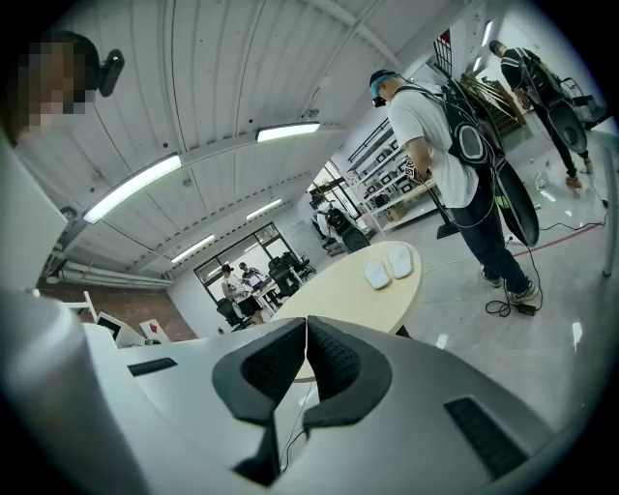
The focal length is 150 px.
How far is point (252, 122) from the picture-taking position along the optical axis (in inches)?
66.54

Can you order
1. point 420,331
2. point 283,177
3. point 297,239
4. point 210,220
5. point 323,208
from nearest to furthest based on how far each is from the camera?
point 420,331, point 323,208, point 210,220, point 283,177, point 297,239

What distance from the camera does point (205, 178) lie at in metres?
2.088

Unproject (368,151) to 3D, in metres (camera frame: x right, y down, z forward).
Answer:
(1.356, -2.037, 2.721)

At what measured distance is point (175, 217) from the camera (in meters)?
2.279

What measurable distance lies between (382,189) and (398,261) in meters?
2.889

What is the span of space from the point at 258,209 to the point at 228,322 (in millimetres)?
3314

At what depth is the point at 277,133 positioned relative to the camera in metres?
1.796

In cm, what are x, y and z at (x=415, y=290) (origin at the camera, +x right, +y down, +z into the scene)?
(33.3, 13.9, 37.2)

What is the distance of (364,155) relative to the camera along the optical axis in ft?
9.193

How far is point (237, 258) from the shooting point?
478.5cm

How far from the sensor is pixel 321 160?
165.08 inches

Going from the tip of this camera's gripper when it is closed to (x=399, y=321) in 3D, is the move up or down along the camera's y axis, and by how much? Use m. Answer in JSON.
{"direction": "down", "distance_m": 0.155}

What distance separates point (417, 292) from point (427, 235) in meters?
2.335

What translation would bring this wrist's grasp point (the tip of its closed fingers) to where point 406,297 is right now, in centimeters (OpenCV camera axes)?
(31.4, 10.6, 27.2)

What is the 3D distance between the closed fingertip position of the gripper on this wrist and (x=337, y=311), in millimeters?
556

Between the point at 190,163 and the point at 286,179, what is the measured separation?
10.550ft

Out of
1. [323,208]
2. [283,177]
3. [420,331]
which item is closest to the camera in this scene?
[420,331]

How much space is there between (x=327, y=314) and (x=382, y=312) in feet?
0.911

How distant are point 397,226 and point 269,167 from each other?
3.388m

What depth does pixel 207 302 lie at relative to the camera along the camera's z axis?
13.587ft

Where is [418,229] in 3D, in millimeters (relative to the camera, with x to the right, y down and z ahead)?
(2141, -291, 2371)

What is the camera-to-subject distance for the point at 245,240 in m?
5.010

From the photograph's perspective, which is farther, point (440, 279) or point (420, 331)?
point (440, 279)

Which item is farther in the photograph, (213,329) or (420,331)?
(213,329)

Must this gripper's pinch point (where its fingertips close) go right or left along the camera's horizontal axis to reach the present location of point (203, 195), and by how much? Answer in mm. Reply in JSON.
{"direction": "left", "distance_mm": 1974}

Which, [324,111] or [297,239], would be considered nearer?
[324,111]
